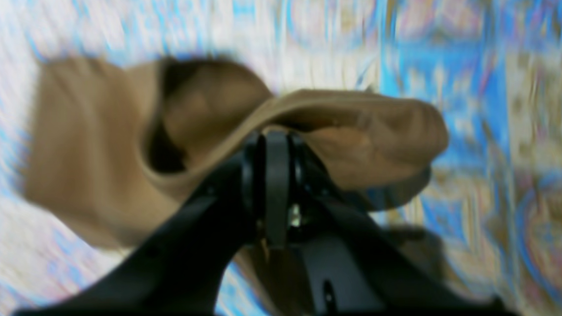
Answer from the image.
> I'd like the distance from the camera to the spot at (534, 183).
Its depth is about 196 millimetres.
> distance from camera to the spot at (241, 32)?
I'd say 275 millimetres.
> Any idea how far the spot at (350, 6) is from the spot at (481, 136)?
It comes to 157 millimetres.
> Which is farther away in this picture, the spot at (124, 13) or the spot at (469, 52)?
The more distant is the spot at (124, 13).
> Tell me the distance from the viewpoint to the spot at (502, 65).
Its depth is about 211 millimetres.
